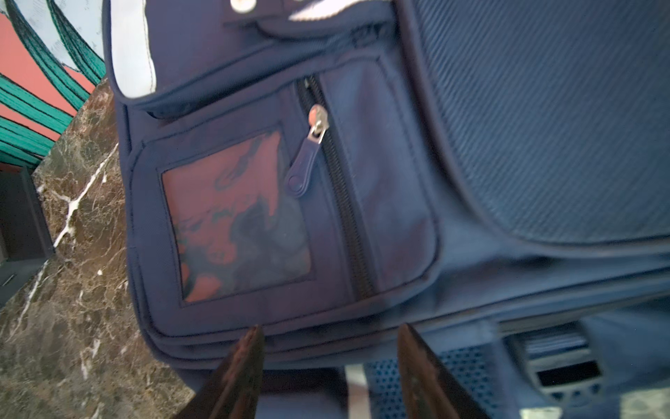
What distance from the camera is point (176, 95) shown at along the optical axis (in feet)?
0.475

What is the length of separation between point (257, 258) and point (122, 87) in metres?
0.145

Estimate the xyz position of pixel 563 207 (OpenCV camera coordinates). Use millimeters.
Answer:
(84, 1, 84)

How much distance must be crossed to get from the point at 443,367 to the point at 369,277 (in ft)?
0.148

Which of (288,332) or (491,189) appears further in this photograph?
(288,332)

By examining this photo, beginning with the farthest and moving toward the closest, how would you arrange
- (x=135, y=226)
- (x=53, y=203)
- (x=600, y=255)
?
(x=53, y=203) > (x=135, y=226) > (x=600, y=255)

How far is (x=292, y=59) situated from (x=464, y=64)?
0.081 metres

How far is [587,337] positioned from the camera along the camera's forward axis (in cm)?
8.8

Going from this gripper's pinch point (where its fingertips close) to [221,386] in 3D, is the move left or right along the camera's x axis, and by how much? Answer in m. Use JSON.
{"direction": "left", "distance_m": 0.028}

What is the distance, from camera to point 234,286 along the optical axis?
133mm

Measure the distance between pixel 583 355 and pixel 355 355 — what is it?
0.289 ft

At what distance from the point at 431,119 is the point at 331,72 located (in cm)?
5.2

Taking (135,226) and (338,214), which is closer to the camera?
(338,214)

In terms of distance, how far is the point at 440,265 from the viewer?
9.8 centimetres

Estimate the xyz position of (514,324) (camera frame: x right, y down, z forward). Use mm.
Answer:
(73, 45, 93)

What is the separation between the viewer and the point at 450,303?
0.325 ft

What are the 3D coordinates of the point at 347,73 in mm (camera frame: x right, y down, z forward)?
(8, -58, 112)

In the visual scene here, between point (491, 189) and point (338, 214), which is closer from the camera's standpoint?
point (491, 189)

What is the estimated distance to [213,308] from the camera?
138 millimetres

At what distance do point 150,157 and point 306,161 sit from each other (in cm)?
11.4

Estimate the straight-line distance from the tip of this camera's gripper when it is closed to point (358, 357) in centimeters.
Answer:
2.9

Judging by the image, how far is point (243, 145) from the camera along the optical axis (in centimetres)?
13.4

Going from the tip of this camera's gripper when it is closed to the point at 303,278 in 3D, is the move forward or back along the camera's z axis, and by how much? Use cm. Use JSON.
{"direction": "forward", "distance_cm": 2.4}

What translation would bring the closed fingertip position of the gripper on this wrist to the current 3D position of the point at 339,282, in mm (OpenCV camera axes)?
(5, -15, 18)

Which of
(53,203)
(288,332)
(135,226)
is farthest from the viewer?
(53,203)

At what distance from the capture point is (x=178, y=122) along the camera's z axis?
149 mm

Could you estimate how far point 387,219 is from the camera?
0.348 ft
